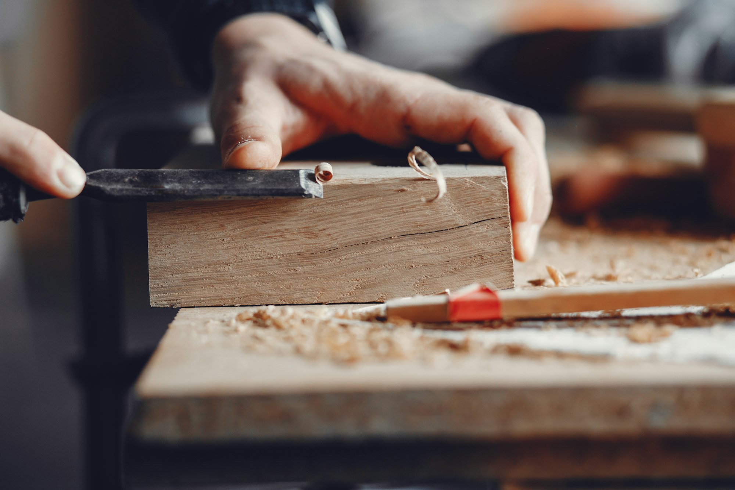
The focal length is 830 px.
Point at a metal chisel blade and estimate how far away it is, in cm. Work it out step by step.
Pixel: (197, 184)
Endpoints: (29, 199), (320, 184)
Size in pixels = √((320 - 29)² + (199 - 184)²) = 291 px
Real size ≈ 11.3 cm
Distance = focal length · real size / size in pixels = 830 · 11.3 / 291 = 32.2 cm
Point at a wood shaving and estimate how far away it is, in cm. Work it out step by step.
Pixel: (430, 175)
Endpoints: (413, 146), (443, 196)
Size in pixels = √((443 - 413)² + (196 - 146)²) = 58 px
Real size ≈ 2.3 cm
Distance = focal length · real size / size in pixels = 830 · 2.3 / 58 = 32.9 cm
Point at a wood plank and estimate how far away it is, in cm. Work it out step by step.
Pixel: (333, 242)
Endpoints: (148, 260), (507, 221)
Size in pixels = √((507 - 148)² + (260 - 221)²) = 361 px
Real size ≈ 14.8 cm
Distance = focal length · real size / size in pixels = 830 · 14.8 / 361 = 34.0 cm
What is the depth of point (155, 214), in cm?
33.4
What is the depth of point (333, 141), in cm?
44.5
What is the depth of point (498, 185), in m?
0.339
